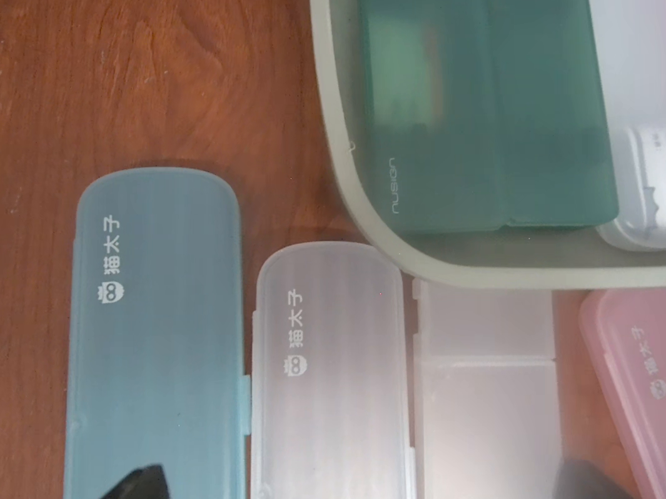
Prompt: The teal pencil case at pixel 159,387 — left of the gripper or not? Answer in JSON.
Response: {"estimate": true}

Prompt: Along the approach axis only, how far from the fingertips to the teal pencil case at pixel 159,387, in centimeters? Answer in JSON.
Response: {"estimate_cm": 8}

